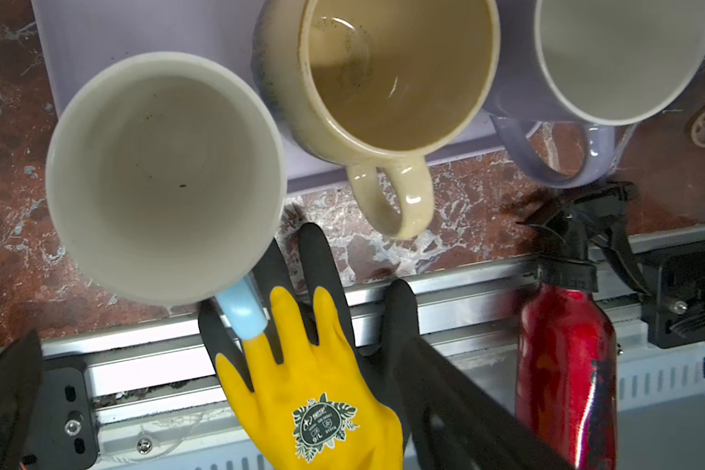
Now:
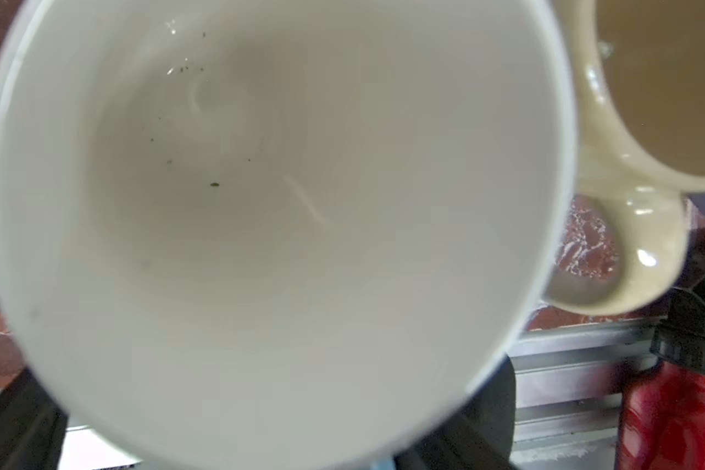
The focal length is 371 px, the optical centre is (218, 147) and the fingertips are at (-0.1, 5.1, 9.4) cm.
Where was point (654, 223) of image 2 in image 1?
[415, 176]
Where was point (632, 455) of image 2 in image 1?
[523, 356]
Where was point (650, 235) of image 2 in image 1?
[414, 184]
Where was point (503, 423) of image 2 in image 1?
[416, 337]
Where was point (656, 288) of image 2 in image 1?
[423, 217]
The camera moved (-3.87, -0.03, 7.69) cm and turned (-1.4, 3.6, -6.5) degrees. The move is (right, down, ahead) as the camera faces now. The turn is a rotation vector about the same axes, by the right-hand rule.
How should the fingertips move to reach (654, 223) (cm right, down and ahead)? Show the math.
Same point in image 1: (415, 176)
Lens distortion: small
With the camera's turn undone = (415, 176) rotated by (1.4, -3.6, 6.5) degrees = (382, 186)
Disparity in x = 382 - 654 = -272 px
Pixels from centre = 382 - 218 = 164 px
Depth = (focal length * move right - pixels from centre * move ahead) / disparity = (371 * (-3.87) - 164 * 7.69) / (-272) = (-1435.77 - 1261.16) / (-272) = -2696.93 / (-272) = 9.9 cm
Right of the camera = (x - centre x) * depth / focal length = (654 - 218) * 9.9 / 371 = 11.6 cm
Down from the camera = (y - centre y) * depth / focal length = (223 - 147) * 9.9 / 371 = 2.0 cm
From the fingertips = (right, down, depth) - fingertips = (11.6, 2.0, 9.9) - (-0.1, 5.1, 9.4) = (11.7, -3.1, 0.5) cm
Would closing now pinch that exact spot? no
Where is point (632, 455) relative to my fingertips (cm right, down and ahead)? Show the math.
Same point in image 1: (523, 356)
Lens distortion: small
With the camera's turn undone = (523, 356) rotated by (1.4, -3.6, 6.5) degrees = (459, 365)
Disparity in x = 459 - 632 = -173 px
Pixels from centre = 459 - 218 = 241 px
Depth = (focal length * move right - pixels from centre * move ahead) / disparity = (371 * (-3.87) - 241 * 7.69) / (-173) = (-1435.77 - 1853.29) / (-173) = -3289.06 / (-173) = 19.0 cm
Right of the camera: about 21.3 cm
Down from the camera: about 14.8 cm
From the fingertips = (right, down, depth) - fingertips = (21.3, 14.8, 19.0) - (-0.1, 5.1, 9.4) = (21.4, 9.7, 9.6) cm
Would closing now pinch that exact spot? no
